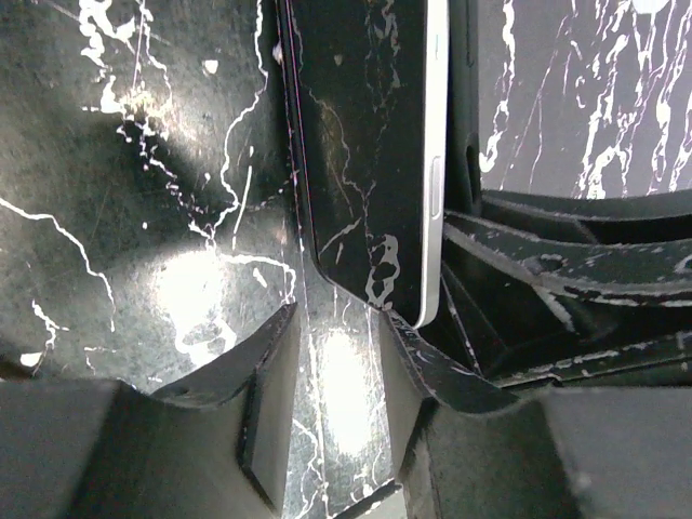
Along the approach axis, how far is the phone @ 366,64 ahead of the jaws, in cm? Approx. 4.5cm.
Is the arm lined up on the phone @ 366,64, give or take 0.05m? No.
